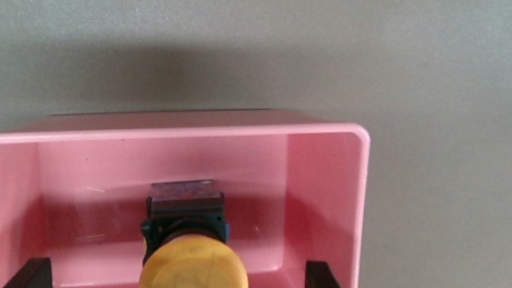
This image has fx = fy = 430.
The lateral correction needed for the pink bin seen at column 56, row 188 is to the left.
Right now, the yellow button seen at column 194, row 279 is 0.02 m from the gripper tips.
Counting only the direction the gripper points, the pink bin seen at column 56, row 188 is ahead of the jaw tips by 0.05 m.
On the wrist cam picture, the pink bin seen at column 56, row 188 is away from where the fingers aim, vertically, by 0.02 m up.
